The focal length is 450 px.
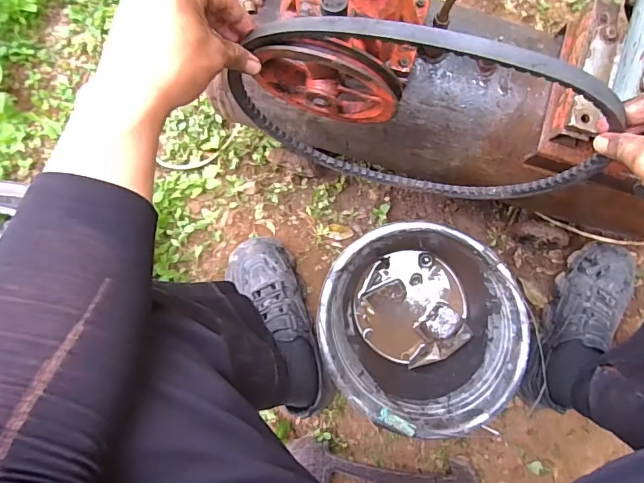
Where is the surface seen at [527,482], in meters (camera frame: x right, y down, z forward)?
(0.347, 0.404, 0.758)

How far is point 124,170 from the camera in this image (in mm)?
298

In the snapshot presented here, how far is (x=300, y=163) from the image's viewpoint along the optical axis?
2.405ft

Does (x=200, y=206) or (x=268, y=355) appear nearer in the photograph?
(x=268, y=355)

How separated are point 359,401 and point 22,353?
41.1 centimetres

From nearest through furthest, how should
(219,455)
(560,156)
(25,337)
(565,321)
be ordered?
(25,337)
(219,455)
(560,156)
(565,321)

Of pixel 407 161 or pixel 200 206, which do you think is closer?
pixel 407 161

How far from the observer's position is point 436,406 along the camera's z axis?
24.97 inches

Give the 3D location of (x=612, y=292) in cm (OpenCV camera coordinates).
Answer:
(47.3, 8.4, 69.9)

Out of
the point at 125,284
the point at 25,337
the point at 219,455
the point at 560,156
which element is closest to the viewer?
the point at 25,337

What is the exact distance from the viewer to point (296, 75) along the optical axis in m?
0.44

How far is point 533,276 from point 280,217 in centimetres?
46.4

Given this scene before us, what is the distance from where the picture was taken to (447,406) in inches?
24.66

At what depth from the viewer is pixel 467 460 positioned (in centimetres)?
75.9

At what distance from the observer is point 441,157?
571 mm

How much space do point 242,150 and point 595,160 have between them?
58.4cm

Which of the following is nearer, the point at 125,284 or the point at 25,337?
the point at 25,337

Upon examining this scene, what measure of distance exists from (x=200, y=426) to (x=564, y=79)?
1.209 feet

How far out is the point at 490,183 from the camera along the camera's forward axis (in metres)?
0.59

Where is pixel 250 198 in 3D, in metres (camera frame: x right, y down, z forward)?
(-0.123, -0.078, 0.814)

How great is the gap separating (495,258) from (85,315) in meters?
0.46

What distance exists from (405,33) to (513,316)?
1.350ft

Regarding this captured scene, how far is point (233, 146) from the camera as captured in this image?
2.645 ft
